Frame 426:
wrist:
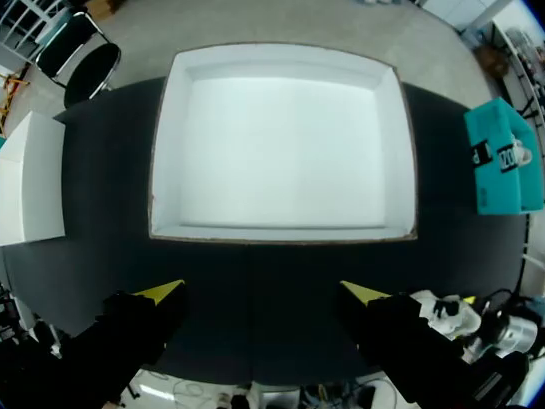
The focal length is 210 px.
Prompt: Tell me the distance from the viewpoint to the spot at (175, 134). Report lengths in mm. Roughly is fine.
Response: 301

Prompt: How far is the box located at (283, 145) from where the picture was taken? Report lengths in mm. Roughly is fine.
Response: 349

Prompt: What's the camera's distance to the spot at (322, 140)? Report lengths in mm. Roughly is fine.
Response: 352

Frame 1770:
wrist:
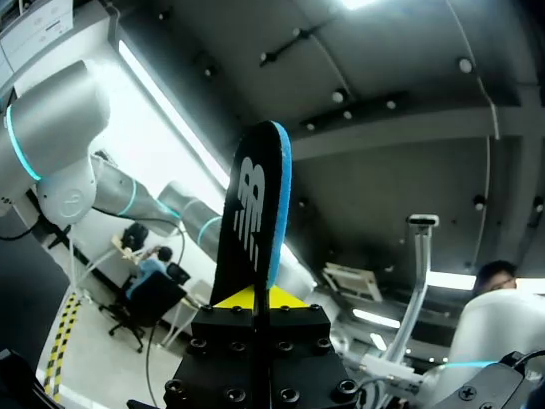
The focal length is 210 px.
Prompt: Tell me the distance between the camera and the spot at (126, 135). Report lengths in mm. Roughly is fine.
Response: 2374

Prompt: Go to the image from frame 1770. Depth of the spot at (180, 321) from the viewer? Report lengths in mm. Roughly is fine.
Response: 2446

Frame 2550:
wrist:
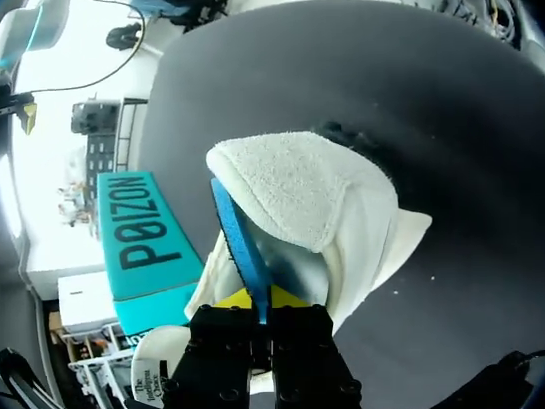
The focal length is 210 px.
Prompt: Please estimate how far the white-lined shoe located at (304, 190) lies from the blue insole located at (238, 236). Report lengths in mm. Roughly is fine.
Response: 39

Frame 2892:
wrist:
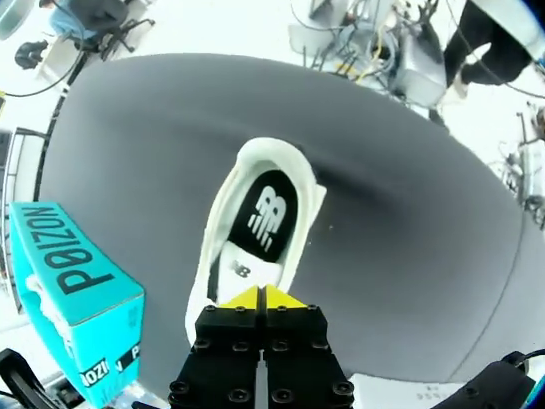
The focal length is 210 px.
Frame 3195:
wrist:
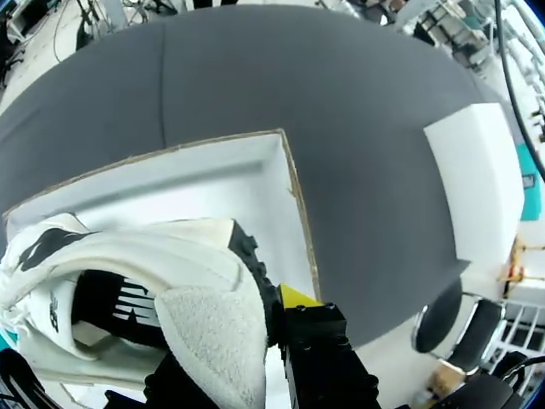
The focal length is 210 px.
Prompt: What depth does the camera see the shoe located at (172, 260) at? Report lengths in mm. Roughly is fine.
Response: 70

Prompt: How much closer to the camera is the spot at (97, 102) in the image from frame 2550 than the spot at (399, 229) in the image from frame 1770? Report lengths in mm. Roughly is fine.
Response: 1141

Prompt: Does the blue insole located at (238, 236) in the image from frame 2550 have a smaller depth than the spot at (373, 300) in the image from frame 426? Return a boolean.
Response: False

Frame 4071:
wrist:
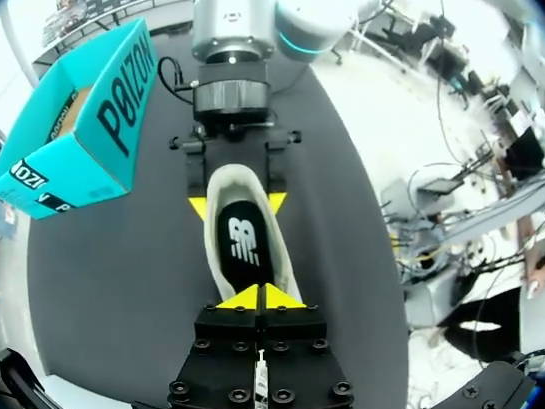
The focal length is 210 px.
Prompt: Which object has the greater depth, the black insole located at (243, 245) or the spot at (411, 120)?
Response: spot at (411, 120)

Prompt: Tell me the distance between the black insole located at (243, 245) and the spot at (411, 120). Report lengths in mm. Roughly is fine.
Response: 2152

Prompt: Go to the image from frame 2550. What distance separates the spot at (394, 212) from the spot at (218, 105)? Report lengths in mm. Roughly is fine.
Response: 257

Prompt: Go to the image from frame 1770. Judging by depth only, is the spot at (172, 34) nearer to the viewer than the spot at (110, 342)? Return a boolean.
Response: False

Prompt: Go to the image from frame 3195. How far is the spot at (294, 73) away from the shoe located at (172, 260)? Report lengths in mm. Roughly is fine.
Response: 326

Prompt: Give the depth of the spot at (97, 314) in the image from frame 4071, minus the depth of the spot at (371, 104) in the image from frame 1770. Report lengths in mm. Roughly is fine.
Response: -1626

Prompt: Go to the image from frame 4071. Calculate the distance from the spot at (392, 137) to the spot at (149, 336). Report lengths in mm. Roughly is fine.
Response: 1849

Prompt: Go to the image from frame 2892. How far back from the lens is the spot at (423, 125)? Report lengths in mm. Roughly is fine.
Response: 218

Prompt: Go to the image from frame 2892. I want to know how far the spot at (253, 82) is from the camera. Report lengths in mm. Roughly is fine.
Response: 255

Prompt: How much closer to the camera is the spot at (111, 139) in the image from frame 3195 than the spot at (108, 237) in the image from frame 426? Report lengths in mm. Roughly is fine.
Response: 107

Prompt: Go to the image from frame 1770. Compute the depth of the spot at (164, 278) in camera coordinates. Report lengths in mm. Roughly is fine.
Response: 1724

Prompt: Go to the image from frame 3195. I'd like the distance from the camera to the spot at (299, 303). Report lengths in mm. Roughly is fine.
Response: 97

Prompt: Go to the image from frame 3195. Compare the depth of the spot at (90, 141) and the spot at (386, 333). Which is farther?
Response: spot at (386, 333)

